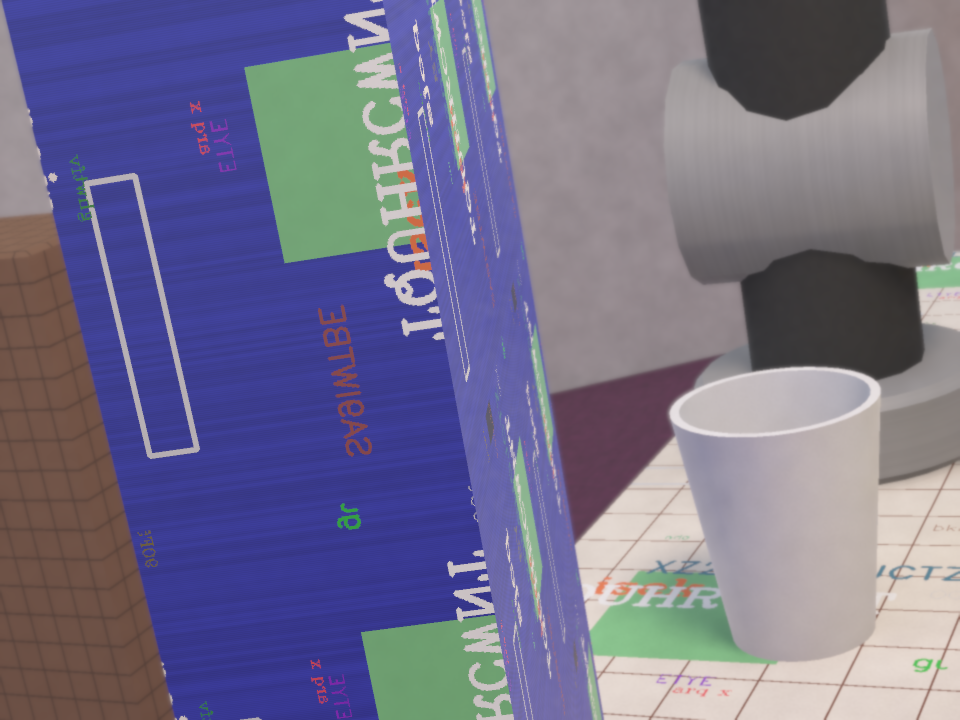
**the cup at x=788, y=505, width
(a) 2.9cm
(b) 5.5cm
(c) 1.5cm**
(b) 5.5cm

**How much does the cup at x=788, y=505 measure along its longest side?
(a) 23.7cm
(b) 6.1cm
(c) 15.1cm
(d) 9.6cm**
(d) 9.6cm

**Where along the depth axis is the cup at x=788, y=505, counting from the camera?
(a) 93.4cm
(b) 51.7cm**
(b) 51.7cm

